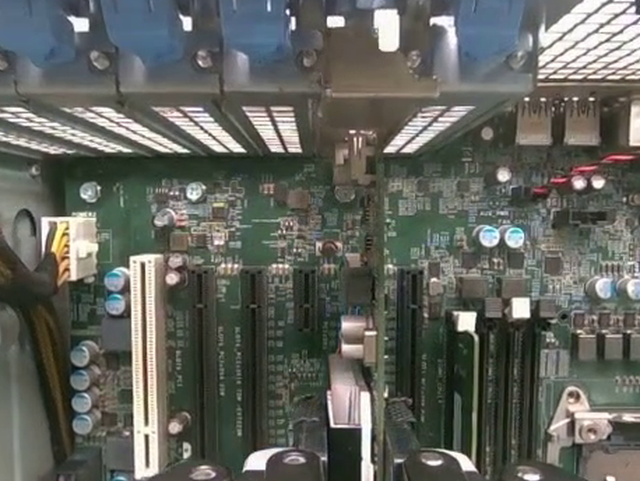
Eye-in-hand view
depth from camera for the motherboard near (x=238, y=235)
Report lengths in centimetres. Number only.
21.8
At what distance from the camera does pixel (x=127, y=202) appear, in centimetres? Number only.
21.8
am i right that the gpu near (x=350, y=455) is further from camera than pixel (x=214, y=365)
nope
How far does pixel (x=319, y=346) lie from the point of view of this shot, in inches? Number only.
8.6
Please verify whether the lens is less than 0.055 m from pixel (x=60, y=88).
nope
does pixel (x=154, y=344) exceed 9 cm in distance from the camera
yep
